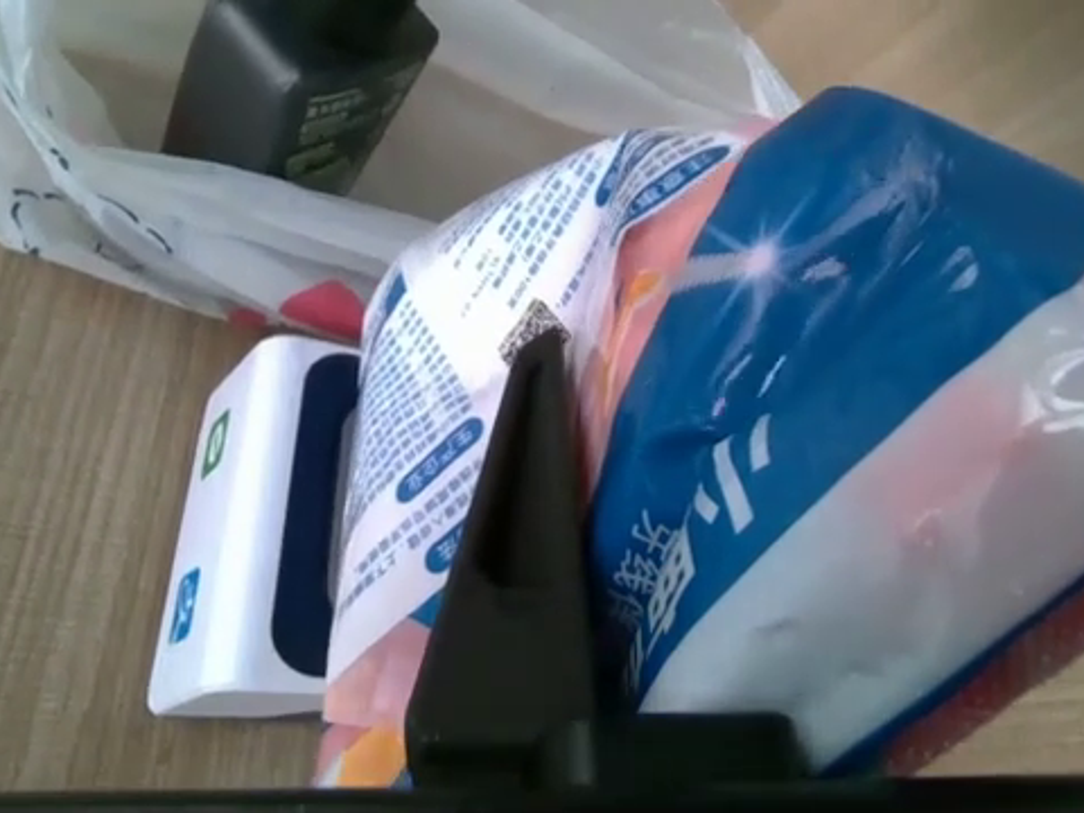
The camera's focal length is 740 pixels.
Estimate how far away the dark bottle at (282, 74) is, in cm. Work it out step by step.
Actual size ≈ 5.9 cm
Endpoints: (188, 51), (400, 105)
Apparent size = √((400 − 188)² + (105 − 51)²) = 219 px
Distance from the camera = focal length × actual size ÷ apparent size = 740 × 5.9 ÷ 219 = 19.9 cm
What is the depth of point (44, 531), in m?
0.185
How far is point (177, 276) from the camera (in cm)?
22.7
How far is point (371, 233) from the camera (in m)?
0.219
